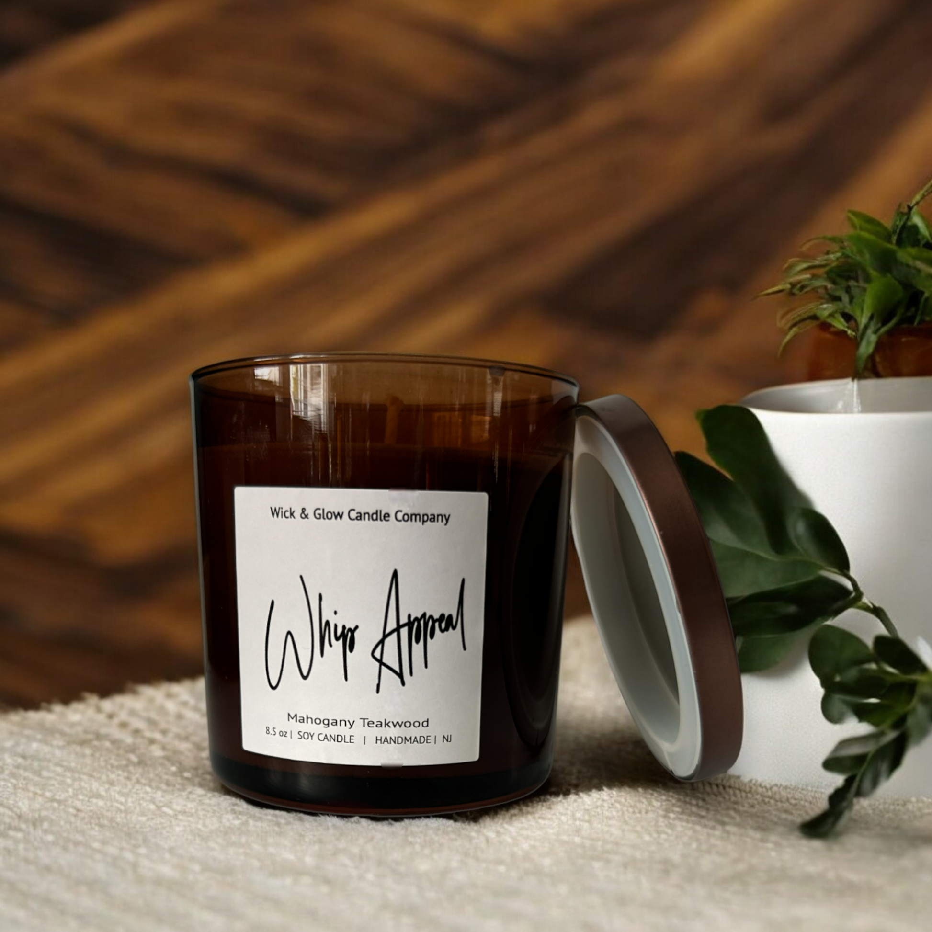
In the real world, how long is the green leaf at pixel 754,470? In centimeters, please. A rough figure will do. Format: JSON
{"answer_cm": 4}
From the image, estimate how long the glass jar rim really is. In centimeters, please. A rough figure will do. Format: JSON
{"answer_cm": 8}
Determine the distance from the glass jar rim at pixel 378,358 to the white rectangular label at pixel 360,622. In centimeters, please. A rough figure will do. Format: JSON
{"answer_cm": 6}
